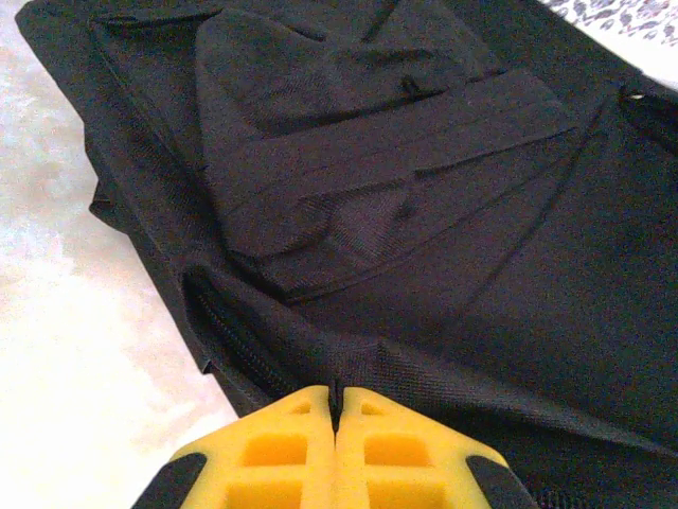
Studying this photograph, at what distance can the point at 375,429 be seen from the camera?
7.2 cm

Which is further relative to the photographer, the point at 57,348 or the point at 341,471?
the point at 57,348

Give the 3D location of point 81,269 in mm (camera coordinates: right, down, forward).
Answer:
(-162, 8, 266)

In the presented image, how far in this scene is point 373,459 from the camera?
0.237 ft

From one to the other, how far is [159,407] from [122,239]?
0.373ft

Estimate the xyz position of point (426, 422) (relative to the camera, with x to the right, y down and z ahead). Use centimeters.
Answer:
(1.7, 2.9, 7.4)

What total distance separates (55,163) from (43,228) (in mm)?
49

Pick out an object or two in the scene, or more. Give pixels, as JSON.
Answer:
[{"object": "bag", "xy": [424, 211]}]

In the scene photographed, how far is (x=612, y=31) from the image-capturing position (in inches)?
17.64

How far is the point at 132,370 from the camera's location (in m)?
0.254

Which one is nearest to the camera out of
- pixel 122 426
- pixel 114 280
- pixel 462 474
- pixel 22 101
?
pixel 462 474

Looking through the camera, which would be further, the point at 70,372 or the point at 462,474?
the point at 70,372

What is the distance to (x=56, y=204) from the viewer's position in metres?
0.277

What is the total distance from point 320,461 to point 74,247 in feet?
0.883

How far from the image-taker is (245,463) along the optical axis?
67 millimetres

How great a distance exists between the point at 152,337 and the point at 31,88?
20.7cm

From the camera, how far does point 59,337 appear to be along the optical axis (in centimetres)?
25.0

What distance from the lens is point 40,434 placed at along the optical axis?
231mm
